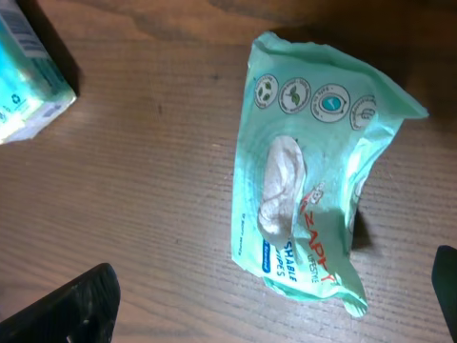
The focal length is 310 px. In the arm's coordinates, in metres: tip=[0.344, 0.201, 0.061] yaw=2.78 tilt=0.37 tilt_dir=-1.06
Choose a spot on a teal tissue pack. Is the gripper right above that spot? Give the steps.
Teal tissue pack: at (18, 91)
Going straight down, the gripper lands at: (287, 244)
Gap right in the picture ≈ -0.148 m
Gap up in the picture ≈ 0.061 m
Picture right, in the arm's axes = (cos(yaw), sin(yaw)) = (cos(2.78), sin(2.78)) = (-0.935, 0.354)
Picture up, in the arm's axes = (-sin(yaw), cos(yaw)) = (-0.354, -0.935)
Move = gap right · picture right + gap up · picture up = -0.148 · (-0.935, 0.354) + 0.061 · (-0.354, -0.935) = (0.117, -0.109) m
Target = tip + move = (0.344, 0.201) + (0.117, -0.109) = (0.461, 0.092) m
Length of the move = √(0.117² + (-0.109)²) = 0.160 m
Lined up (within 0.02 m)? 0.160 ≥ 0.02, so no
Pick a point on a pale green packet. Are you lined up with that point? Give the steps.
Pale green packet: at (344, 110)
Going straight down, the gripper lands at: (287, 244)
Gap right in the picture ≈ 0.019 m
Gap up in the picture ≈ 0.052 m
Picture right, in the arm's axes = (cos(yaw), sin(yaw)) = (cos(2.78), sin(2.78)) = (-0.935, 0.354)
Picture up, in the arm's axes = (-sin(yaw), cos(yaw)) = (-0.354, -0.935)
Move = gap right · picture right + gap up · picture up = 0.019 · (-0.935, 0.354) + 0.052 · (-0.354, -0.935) = (-0.036, -0.042) m
Target = tip + move = (0.344, 0.201) + (-0.036, -0.042) = (0.308, 0.159) m
Length of the move = √((-0.036)² + (-0.042)²) = 0.055 m
Lined up (within 0.02 m)? 0.055 ≥ 0.02, so no
